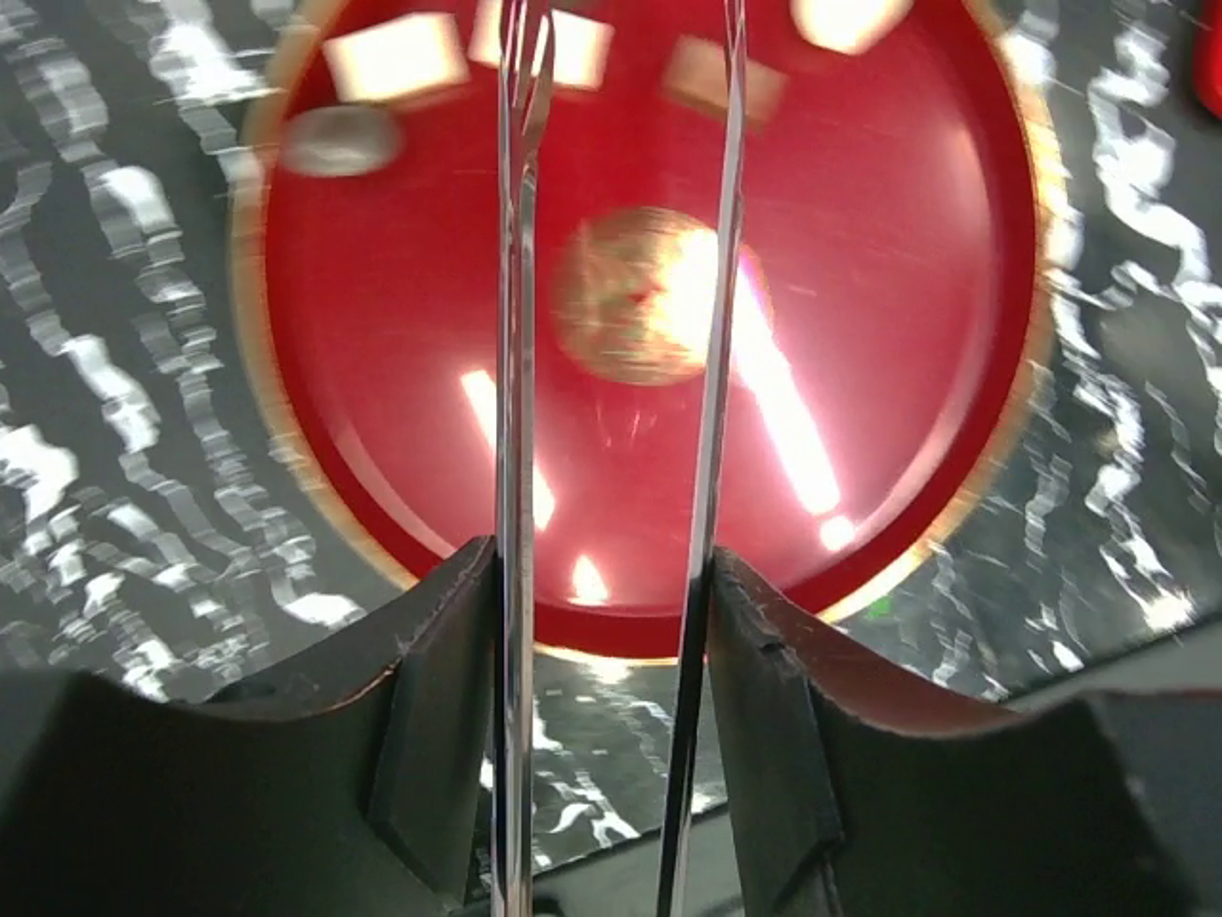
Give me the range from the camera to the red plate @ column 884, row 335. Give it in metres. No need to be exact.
Roughly 0.30 metres from the viewpoint.

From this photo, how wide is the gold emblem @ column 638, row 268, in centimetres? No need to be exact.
Close to 6 centimetres.

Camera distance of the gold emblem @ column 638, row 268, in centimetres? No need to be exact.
30 centimetres.

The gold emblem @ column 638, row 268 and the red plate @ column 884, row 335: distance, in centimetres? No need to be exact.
roughly 10 centimetres

